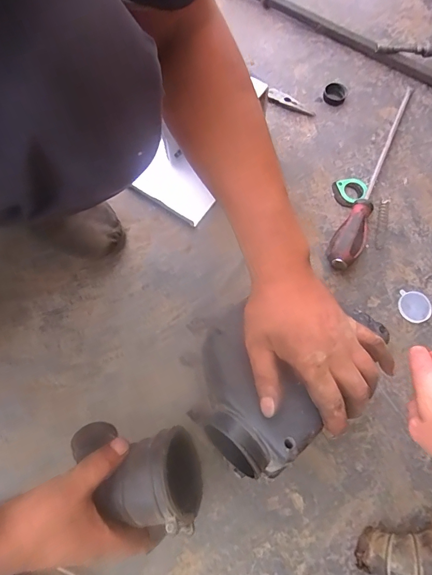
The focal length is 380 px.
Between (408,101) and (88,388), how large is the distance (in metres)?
0.71

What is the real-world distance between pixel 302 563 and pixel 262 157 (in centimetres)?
46.3

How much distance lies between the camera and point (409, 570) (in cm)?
39.5

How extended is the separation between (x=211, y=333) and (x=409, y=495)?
0.34 m

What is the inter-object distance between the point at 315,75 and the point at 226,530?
749mm

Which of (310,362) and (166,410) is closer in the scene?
(310,362)

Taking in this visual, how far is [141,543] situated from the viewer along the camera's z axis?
34.3 centimetres

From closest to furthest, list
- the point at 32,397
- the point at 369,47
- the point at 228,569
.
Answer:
the point at 228,569, the point at 32,397, the point at 369,47

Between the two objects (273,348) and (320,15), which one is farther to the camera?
(320,15)

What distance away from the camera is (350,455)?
487 mm

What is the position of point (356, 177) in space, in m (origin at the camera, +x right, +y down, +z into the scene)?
(0.229, -0.179, 0.615)

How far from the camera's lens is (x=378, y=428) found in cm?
49.8

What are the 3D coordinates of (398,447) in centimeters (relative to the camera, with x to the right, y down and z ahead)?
(23.6, 20.8, 49.0)

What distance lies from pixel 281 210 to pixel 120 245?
302 mm

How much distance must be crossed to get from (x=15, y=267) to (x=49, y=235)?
0.227 feet

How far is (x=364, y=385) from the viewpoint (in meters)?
0.34

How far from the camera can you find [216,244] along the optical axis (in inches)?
23.04

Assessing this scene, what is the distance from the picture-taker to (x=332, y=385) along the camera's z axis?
0.33 meters

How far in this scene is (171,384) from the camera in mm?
510

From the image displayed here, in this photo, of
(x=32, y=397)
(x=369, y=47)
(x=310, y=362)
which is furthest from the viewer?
(x=369, y=47)

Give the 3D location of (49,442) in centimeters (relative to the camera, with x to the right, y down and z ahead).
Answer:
(-21.6, 20.1, 48.8)

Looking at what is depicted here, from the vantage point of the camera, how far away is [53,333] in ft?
1.75

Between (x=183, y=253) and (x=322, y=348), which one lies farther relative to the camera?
(x=183, y=253)
